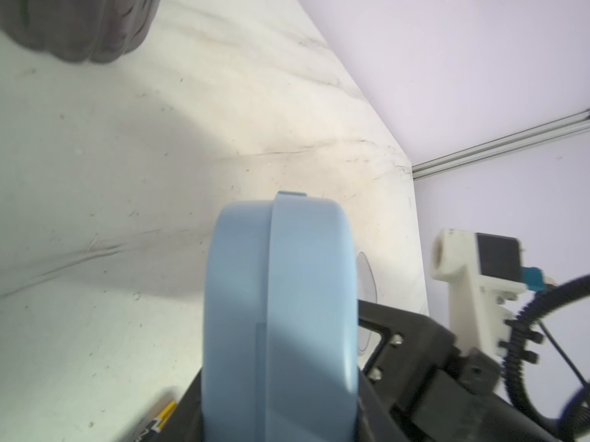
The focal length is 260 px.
Prompt: Estimate the camera's range to point (457, 364).
Response: 13.5 centimeters

Prompt: What is the distance between the camera and point (141, 77)?
Response: 17.4 centimeters

Prompt: Work out whether point (70, 268) or point (305, 166) is the more distant one.
Response: point (305, 166)

Prompt: which is nearer, point (428, 108) or point (273, 404)
Response: point (273, 404)

Prompt: How far away does point (50, 150) sit from the point where this was shot?
Response: 12.8 centimeters

Prompt: What is the distance between point (273, 404) and point (141, 77), measured point to point?
Response: 20.4 centimeters

